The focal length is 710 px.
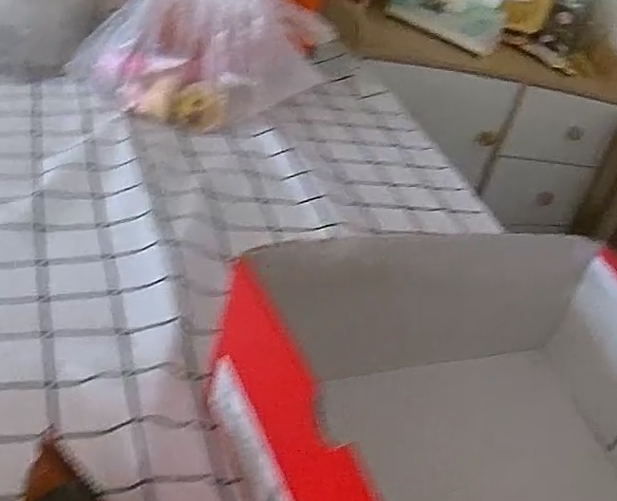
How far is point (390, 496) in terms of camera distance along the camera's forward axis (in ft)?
1.28

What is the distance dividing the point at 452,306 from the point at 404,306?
0.04 meters

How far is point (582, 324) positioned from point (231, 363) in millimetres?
274

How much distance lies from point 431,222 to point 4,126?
1.301 feet

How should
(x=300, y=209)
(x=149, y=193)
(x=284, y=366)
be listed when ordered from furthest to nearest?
(x=300, y=209) > (x=149, y=193) > (x=284, y=366)

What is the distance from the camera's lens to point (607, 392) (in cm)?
47.2

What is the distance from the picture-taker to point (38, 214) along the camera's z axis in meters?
0.51

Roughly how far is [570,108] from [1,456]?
1.03 meters

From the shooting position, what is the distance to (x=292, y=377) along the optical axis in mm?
306

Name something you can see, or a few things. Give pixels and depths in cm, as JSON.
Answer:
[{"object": "cluttered cabinet", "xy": [444, 109], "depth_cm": 102.2}, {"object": "open red box", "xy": [486, 434], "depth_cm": 45.0}]

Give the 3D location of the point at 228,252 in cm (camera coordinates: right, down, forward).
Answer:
(-5.9, 0.2, 53.0)

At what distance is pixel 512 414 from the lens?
0.47 m

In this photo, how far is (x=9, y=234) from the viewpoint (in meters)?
0.48

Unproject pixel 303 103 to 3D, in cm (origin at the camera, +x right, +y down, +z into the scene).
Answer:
(-0.2, -16.3, 77.8)

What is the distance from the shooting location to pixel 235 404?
36.7 cm

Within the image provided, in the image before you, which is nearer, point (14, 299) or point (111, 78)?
point (14, 299)

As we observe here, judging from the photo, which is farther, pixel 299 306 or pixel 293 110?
pixel 293 110

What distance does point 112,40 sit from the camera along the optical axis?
0.65 meters
